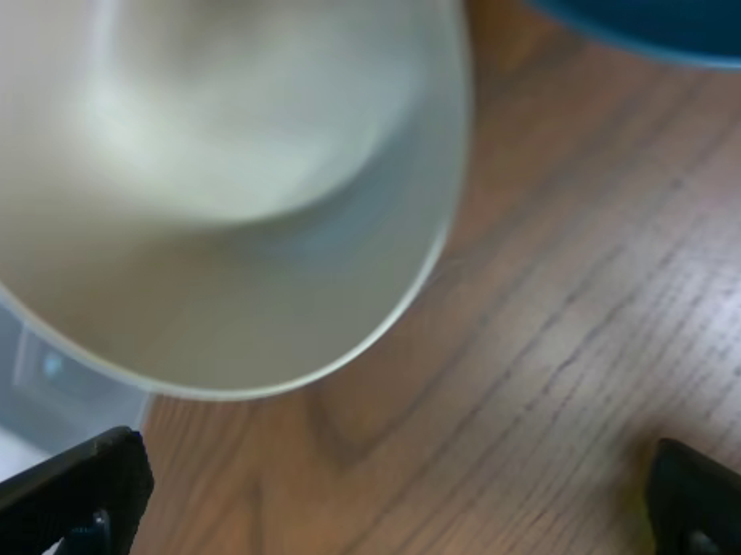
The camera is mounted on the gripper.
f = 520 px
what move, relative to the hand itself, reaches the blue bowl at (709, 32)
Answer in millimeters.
right: 70, up: 75, forward: 55
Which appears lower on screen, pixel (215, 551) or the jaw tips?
pixel (215, 551)
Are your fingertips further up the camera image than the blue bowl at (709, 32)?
no
